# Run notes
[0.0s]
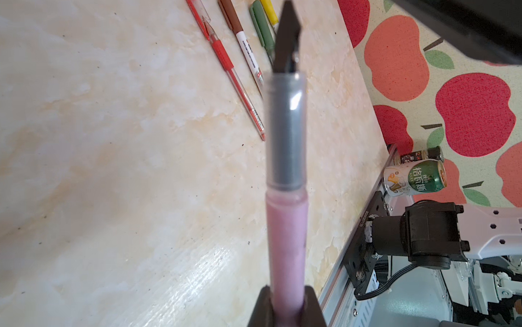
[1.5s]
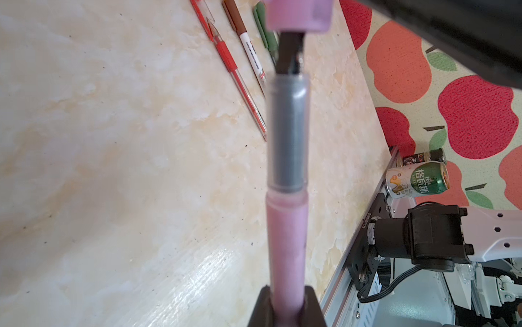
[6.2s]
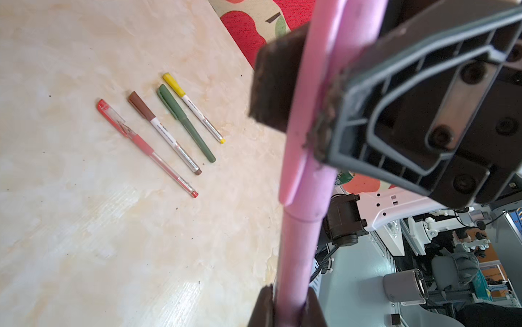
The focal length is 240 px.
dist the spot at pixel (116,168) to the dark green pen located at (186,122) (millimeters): 128
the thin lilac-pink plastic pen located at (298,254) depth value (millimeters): 72
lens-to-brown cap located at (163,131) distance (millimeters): 372
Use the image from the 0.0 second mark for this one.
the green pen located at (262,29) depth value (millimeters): 315
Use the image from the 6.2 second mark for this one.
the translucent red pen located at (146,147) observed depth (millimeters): 346
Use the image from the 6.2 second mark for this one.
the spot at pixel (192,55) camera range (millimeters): 491
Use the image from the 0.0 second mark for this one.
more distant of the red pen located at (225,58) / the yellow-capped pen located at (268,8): yellow-capped pen
